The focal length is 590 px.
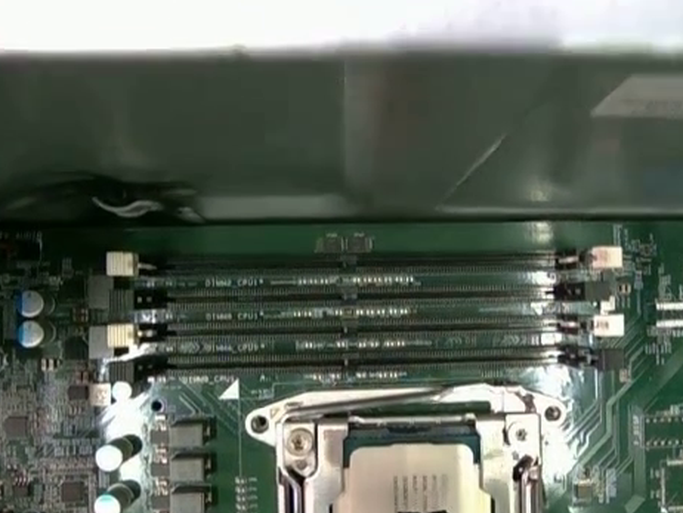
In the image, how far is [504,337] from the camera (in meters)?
0.184

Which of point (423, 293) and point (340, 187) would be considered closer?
point (340, 187)

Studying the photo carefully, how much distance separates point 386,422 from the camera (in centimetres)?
17.9

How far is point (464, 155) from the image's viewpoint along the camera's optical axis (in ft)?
0.384

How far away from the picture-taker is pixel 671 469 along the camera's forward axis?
183 mm

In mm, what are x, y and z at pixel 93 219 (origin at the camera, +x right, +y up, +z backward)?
(-75, 11, -185)

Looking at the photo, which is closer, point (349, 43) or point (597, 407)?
point (349, 43)

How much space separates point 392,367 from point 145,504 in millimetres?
89

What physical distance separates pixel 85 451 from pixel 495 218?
149 millimetres

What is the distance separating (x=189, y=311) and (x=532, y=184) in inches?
4.29

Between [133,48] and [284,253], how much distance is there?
14.7cm

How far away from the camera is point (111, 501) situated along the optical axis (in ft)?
0.571

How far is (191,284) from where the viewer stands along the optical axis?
186 millimetres

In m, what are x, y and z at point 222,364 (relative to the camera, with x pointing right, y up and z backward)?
(-0.036, -0.033, -0.179)

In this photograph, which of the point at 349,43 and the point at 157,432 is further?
the point at 157,432

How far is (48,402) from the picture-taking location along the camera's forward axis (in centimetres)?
18.5

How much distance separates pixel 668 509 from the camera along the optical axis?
182mm

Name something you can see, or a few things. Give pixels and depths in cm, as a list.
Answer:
- thin metal lever (534, 487): 17.7 cm
- cpu cover (306, 481): 17.7 cm
